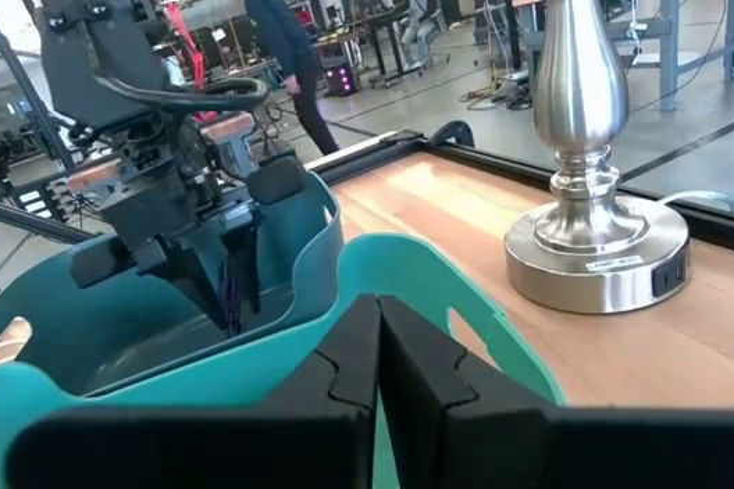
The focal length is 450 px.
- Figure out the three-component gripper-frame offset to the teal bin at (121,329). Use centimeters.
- 23.1 cm to the left, then 19.4 cm down, then 29.9 cm forward
